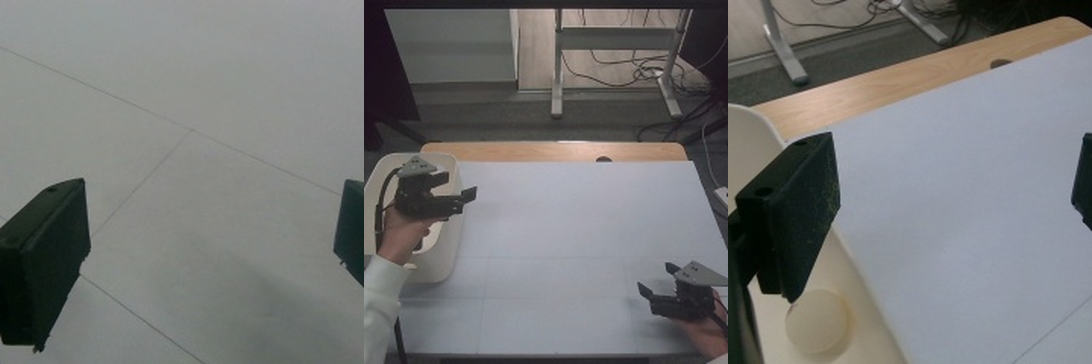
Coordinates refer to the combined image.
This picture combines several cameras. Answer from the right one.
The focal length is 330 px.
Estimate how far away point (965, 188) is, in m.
0.34
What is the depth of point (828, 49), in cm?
174.3
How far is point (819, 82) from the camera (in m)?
1.55
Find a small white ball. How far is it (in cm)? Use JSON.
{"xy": [815, 322], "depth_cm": 22.9}
